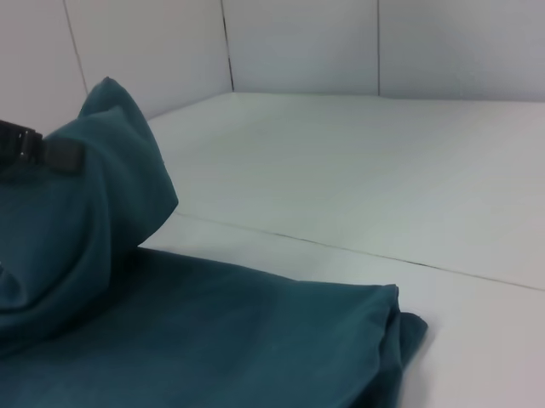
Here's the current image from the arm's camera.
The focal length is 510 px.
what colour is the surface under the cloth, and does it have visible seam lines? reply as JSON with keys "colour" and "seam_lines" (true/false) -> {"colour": "white", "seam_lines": true}
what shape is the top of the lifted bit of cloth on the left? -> a rounded peak
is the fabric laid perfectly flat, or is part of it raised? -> part of it is raised
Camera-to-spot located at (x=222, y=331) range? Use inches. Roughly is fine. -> 15 inches
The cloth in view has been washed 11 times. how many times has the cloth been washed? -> The cloth has been washed 11 times.
